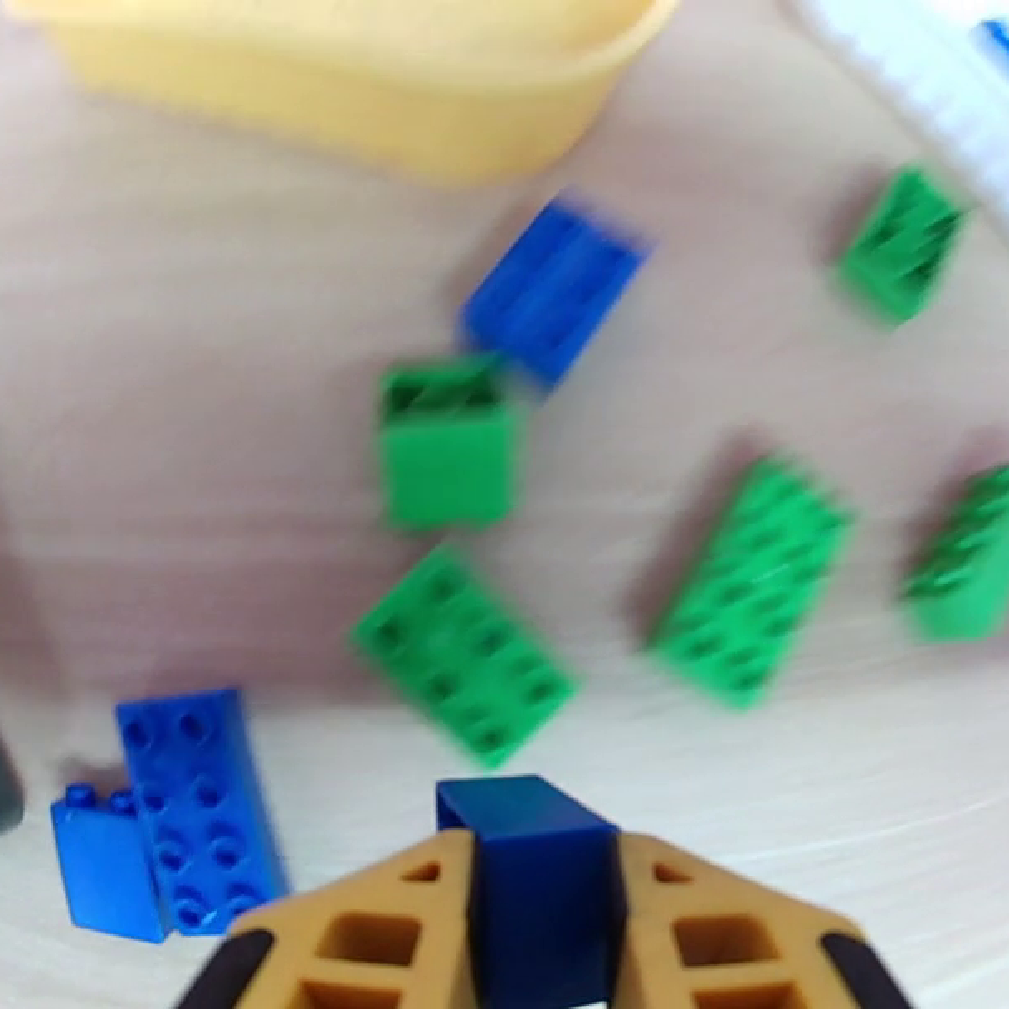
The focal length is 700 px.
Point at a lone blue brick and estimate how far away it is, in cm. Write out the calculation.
Location: (555, 291)
Endpoints: (502, 261), (596, 326)
Size in the image = sqrt((596 - 502)^2 + (326 - 261)^2) = 114 px
Physical size: about 3.0 cm
Depth = focal length * physical size / size in the image = 700 * 3.0 / 114 = 18.4 cm
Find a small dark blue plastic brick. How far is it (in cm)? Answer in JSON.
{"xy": [518, 820], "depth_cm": 9.1}
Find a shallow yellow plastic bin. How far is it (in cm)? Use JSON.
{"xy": [370, 83], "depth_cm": 14.2}
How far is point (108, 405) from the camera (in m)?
0.172
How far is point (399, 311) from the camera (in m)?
0.189
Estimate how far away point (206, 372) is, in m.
0.178
